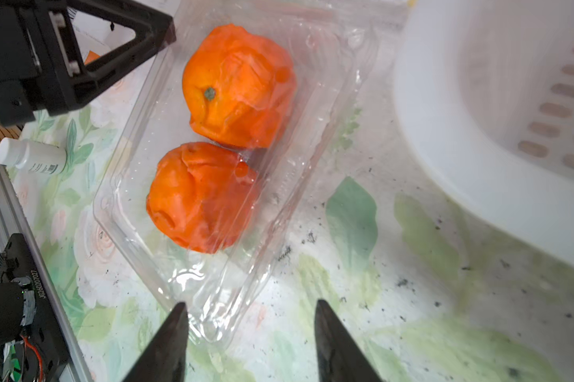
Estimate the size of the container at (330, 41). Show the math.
Actual size: about 25.7 cm
Opposite edges: (150, 290), (292, 3)
Size in the image = sqrt((292 - 150)^2 + (290 - 3)^2) = 320 px
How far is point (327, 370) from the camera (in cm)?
7.9
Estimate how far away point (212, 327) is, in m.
0.200
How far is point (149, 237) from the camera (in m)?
0.247
